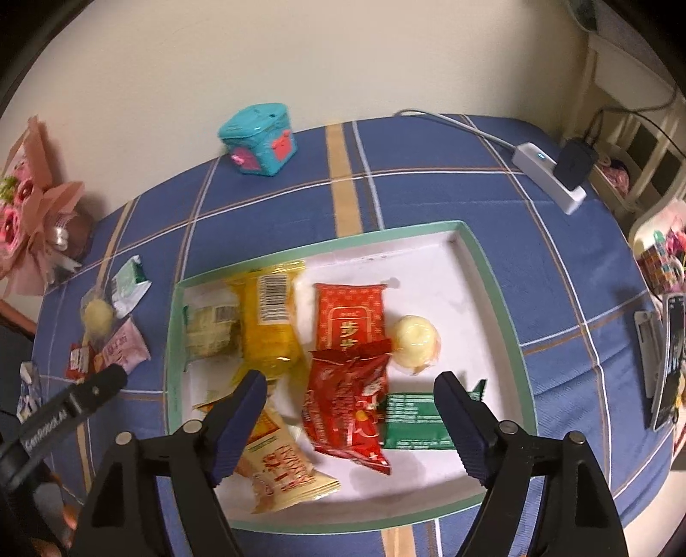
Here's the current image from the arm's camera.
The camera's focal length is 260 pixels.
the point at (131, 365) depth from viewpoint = 0.211 m.
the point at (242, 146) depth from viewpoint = 0.269 m.
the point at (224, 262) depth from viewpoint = 0.265 m.
